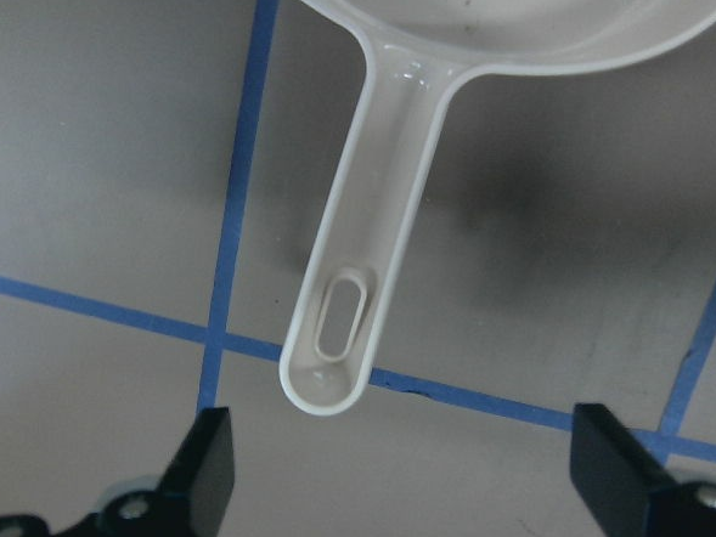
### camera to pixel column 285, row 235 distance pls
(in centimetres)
It's 28.2 centimetres away.

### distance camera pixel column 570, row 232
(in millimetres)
Approximately 268 millimetres.

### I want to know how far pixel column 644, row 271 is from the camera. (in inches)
Roughly 10.6 inches from the viewpoint.

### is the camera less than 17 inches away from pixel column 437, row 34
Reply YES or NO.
YES.

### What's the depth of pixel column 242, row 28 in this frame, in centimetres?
Estimated at 26.0 centimetres.

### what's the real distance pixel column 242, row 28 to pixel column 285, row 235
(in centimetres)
Best guess: 9.7 centimetres.

